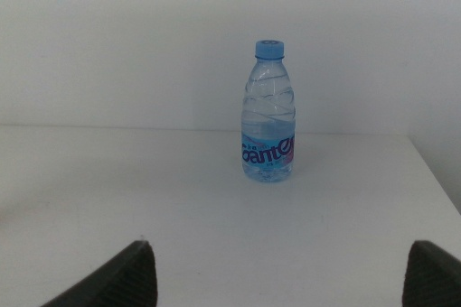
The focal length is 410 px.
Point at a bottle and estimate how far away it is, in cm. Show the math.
Position in the image: (268, 113)
Edge pixels: (268, 40), (268, 181)
Size in pixels = 181 − 40 = 141 px
Actual size ≈ 16.9 cm
Distance from the camera = focal length × actual size ÷ size in pixels = 410 × 16.9 ÷ 141 = 49.1 cm
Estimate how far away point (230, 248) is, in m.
0.398
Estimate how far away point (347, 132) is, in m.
0.651
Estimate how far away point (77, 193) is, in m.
0.480
